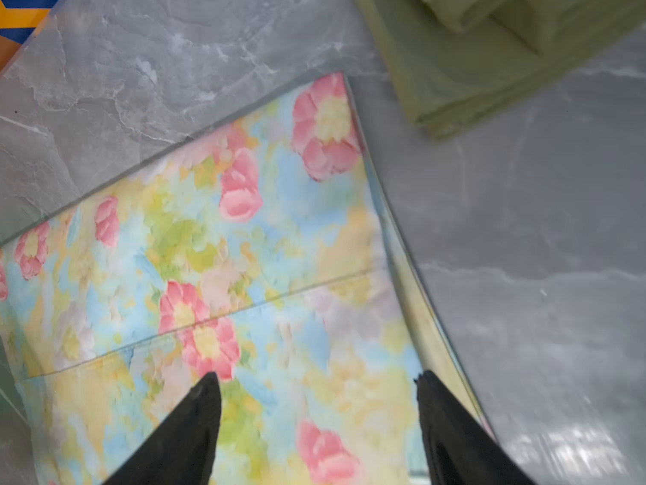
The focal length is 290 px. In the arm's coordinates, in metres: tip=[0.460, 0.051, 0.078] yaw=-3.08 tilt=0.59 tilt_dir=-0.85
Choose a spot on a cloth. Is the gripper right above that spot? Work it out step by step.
Cloth: pixel (458, 76)
Spot straight below the gripper: (357, 326)
Error right in the image ≈ 0.045 m
Error up in the image ≈ 0.103 m
Image right, in the arm's axes = (cos(yaw), sin(yaw)) = (cos(-3.08), sin(-3.08)) = (-0.998, -0.062)
Image up, in the arm's axes = (-sin(yaw), cos(yaw)) = (0.062, -0.998)
Move = error right * image right + error up * image up = 0.045 * (-0.998, -0.062) + 0.103 * (0.062, -0.998) = (-0.039, -0.106) m
Goal = tip + move = (0.460, 0.051) + (-0.039, -0.106) = (0.421, -0.055) m
Length of the move = sqrt((-0.039)^2 + (-0.106)^2) = 0.113 m
Lined up (within 0.02 m)? 0.113 >= 0.02, so no
